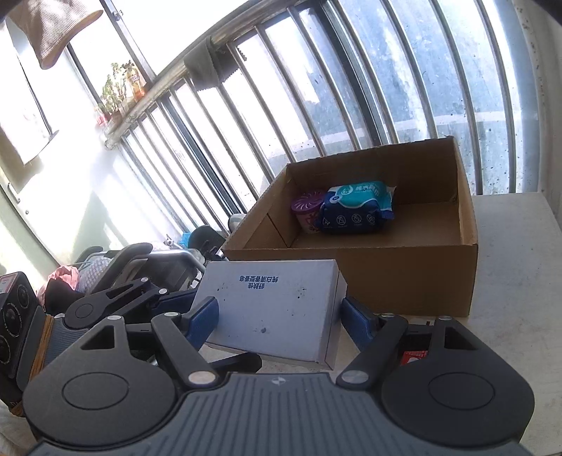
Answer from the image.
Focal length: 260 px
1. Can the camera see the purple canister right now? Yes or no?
yes
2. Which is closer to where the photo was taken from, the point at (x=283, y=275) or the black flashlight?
I can't see the black flashlight here.
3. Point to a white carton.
(x=274, y=309)
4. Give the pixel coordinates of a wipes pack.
(x=354, y=207)
